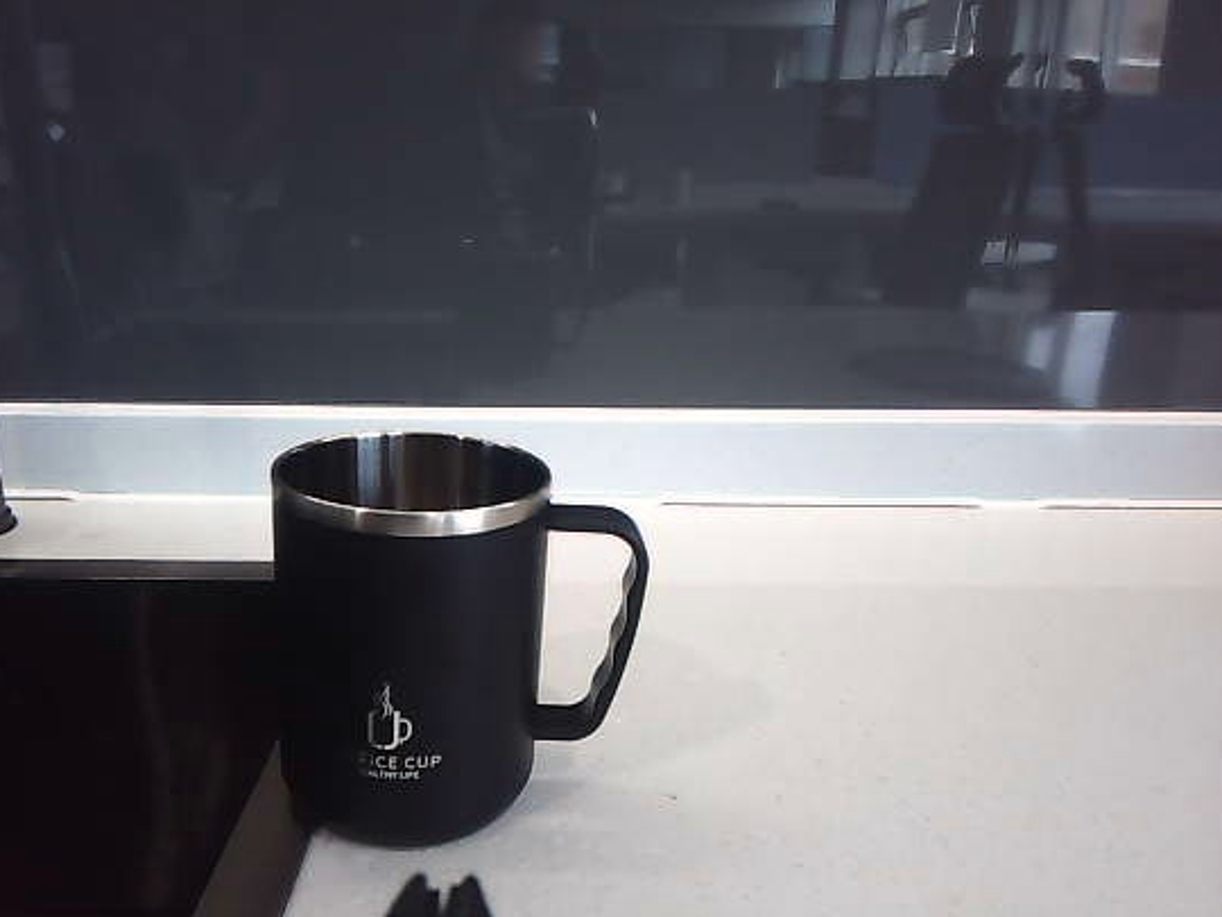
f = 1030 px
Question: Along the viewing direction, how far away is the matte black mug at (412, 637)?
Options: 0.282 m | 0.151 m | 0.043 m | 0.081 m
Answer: 0.282 m

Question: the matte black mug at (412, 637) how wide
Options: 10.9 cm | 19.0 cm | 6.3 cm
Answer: 10.9 cm

